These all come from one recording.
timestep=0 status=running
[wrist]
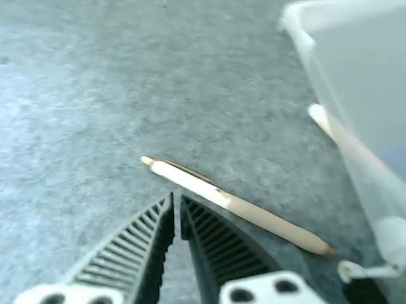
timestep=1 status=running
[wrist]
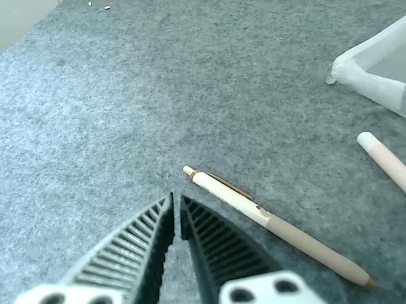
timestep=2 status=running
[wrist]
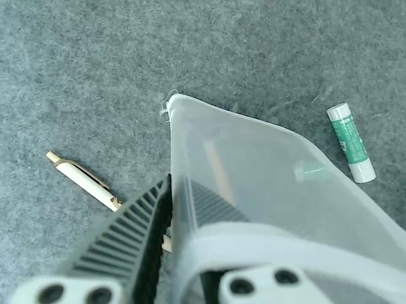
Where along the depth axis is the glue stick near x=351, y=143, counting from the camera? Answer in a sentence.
Judging by eye, the glue stick near x=351, y=143 is 26.3 cm from the camera.

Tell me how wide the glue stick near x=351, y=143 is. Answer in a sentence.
The real width of the glue stick near x=351, y=143 is roughly 2.0 cm.

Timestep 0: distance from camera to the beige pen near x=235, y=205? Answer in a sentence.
The camera sees the beige pen near x=235, y=205 at a depth of 17.2 cm.

